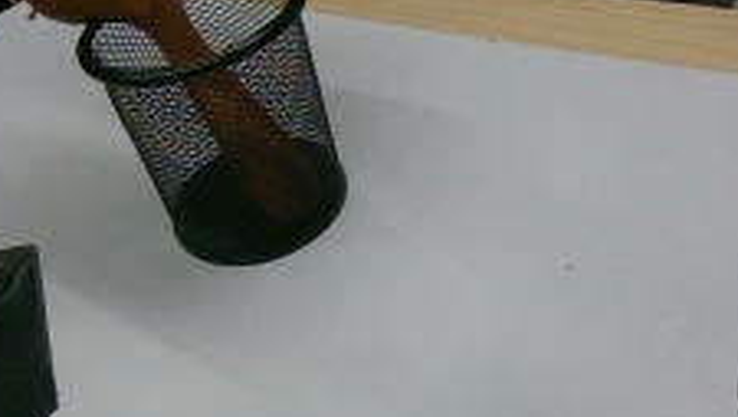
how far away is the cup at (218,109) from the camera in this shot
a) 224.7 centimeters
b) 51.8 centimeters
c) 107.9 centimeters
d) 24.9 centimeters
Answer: d
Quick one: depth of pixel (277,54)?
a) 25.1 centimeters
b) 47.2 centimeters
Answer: a
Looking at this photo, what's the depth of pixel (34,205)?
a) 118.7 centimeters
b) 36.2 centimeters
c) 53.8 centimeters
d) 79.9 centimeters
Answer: b
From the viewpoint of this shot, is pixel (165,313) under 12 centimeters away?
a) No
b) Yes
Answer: a
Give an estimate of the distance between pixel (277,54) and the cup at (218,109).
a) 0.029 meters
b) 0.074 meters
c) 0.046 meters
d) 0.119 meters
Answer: a
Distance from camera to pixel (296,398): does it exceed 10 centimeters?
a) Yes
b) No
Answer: a
